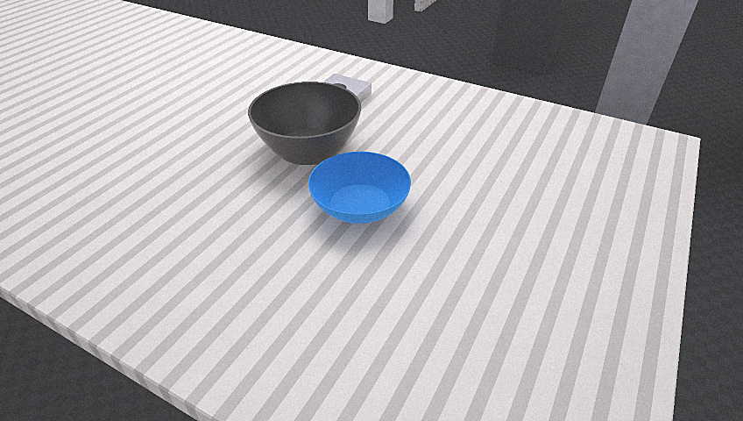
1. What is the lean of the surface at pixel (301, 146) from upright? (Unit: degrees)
about 20 deg
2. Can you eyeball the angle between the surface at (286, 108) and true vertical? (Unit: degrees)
about 27 deg
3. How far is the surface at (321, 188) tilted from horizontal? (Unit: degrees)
about 51 deg
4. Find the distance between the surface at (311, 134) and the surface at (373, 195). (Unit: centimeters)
about 18.1 centimeters
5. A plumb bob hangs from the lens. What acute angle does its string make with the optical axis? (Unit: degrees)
about 49 deg
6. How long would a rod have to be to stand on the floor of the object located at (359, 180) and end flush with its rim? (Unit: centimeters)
about 3.8 centimeters
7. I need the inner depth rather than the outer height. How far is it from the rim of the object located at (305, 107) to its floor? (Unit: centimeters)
about 6.5 centimeters
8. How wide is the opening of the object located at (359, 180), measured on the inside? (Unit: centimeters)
about 13.1 centimeters
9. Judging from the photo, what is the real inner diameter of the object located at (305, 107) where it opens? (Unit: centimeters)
about 15.8 centimeters
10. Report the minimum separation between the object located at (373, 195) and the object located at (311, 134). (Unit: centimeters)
about 1.9 centimeters
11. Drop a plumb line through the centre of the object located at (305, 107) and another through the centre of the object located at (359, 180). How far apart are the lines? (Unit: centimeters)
about 16.2 centimeters
